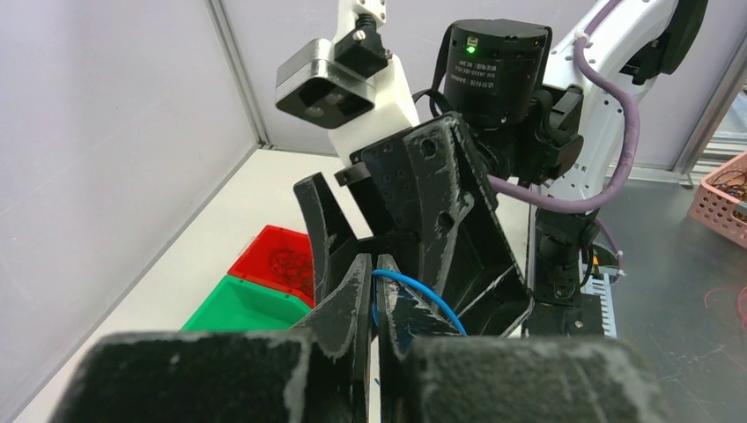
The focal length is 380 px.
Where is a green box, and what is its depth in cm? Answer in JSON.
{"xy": [245, 306], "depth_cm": 65.0}
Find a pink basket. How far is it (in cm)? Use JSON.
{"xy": [712, 209], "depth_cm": 65.9}
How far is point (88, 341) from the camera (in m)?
0.646
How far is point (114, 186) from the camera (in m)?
0.690
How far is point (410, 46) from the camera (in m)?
0.796
